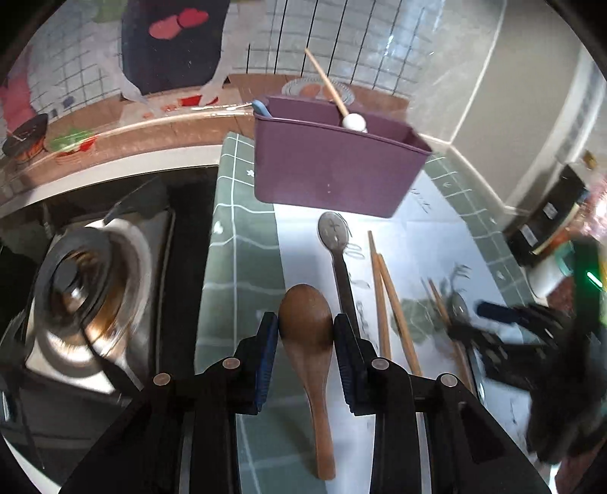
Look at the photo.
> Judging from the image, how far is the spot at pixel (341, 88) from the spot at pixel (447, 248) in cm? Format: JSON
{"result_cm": 28.9}
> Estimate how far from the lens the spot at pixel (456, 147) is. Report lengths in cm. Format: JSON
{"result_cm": 38.6}
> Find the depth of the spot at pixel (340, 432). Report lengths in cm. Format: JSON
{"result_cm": 13.5}
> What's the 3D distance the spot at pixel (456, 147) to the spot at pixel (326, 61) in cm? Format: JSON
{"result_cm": 32.9}
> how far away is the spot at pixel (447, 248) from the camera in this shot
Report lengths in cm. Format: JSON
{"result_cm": 27.3}
